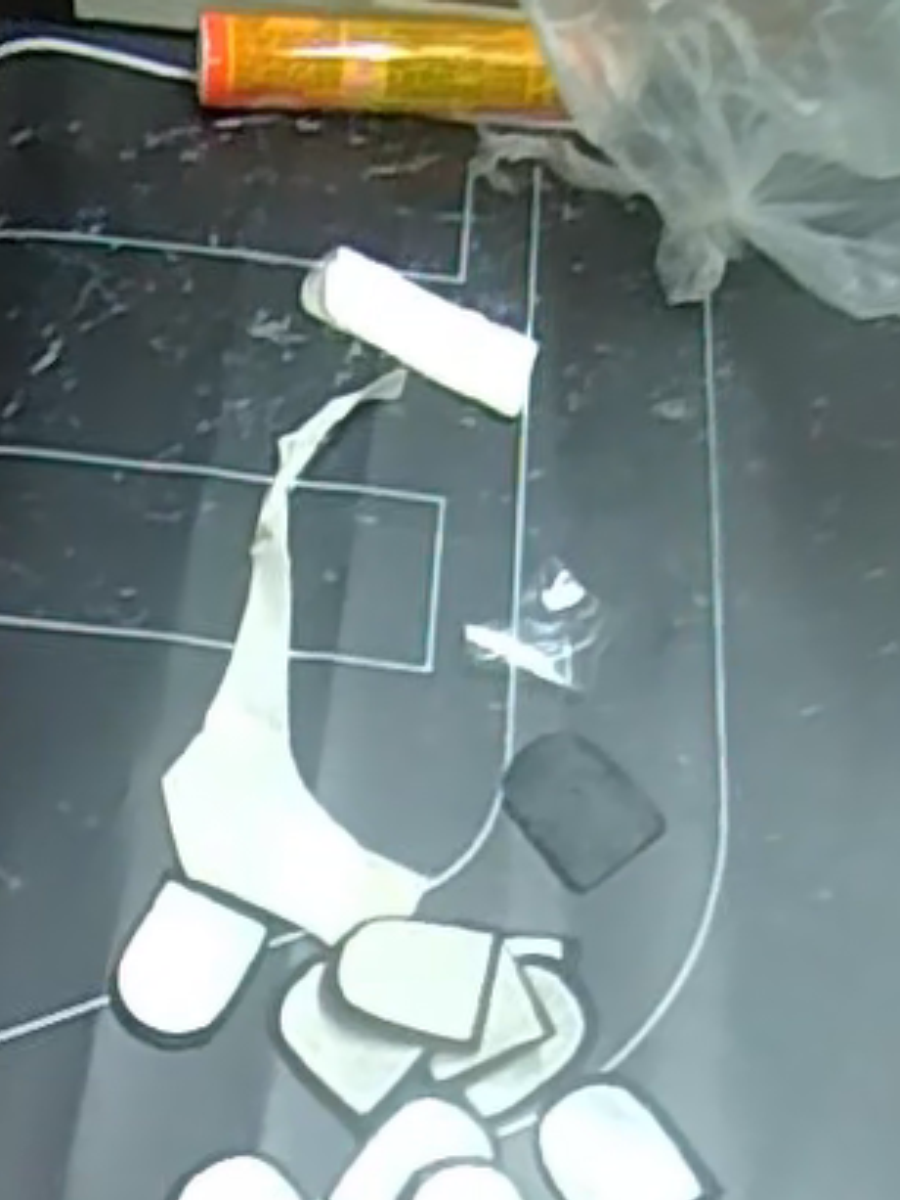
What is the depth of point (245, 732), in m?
0.395
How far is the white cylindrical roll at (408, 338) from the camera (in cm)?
46.3
